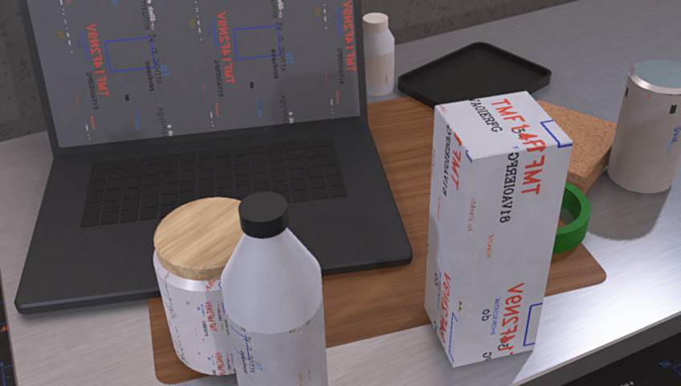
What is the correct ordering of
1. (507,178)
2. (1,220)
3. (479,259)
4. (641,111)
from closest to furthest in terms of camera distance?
1. (507,178)
2. (479,259)
3. (641,111)
4. (1,220)

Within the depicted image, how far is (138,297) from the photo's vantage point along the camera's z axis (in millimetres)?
659

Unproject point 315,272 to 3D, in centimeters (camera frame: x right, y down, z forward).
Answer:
(-1.6, 5.1, 48.3)

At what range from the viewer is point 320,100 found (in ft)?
2.781

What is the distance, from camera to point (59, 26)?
30.72 inches

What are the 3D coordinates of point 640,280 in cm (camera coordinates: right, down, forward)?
(26.7, 7.7, 66.3)

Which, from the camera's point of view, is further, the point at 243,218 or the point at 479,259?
the point at 479,259

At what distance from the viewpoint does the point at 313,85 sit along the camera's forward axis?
33.09 inches

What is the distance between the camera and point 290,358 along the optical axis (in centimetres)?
49.2

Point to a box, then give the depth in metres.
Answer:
[492, 223], 0.508 metres

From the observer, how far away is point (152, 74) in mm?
811

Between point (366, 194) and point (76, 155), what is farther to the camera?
point (76, 155)

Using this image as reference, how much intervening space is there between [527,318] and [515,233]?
9.2cm

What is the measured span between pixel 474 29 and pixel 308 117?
1.174 ft

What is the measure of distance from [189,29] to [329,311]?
0.352m

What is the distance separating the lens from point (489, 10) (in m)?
1.358

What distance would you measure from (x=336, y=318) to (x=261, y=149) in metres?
0.258

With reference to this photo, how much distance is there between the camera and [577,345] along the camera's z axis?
606 mm
